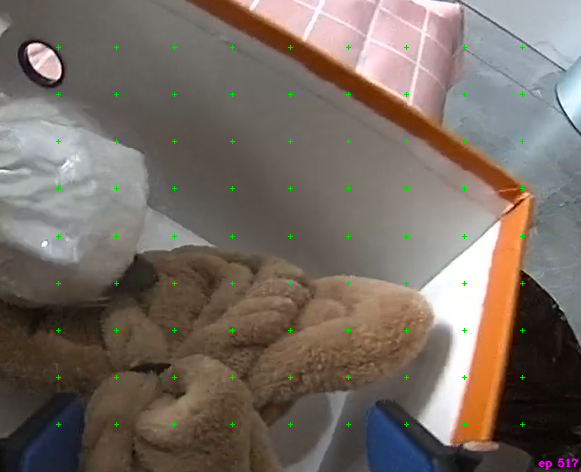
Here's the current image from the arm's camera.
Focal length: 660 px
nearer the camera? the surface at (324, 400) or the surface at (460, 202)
surface at (460, 202)
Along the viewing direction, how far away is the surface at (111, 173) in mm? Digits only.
190
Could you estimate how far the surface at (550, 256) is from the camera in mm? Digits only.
1050
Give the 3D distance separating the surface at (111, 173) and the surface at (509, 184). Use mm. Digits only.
123
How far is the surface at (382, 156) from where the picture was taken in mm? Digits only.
211
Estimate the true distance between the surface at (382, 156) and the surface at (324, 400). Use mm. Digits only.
101
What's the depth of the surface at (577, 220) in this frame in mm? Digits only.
1138
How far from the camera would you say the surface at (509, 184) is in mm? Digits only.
202
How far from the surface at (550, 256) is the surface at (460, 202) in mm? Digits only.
920
